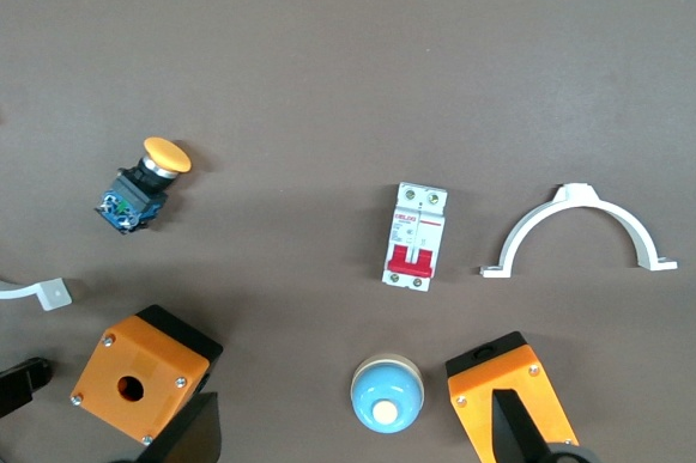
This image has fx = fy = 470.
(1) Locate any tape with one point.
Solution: I can't spot any tape.
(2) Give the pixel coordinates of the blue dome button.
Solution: [386, 394]
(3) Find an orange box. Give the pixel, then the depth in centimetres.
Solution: [479, 415], 34.4 cm
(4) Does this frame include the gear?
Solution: No.
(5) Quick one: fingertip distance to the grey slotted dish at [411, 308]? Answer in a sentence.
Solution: I can't tell, because I don't see any grey slotted dish.
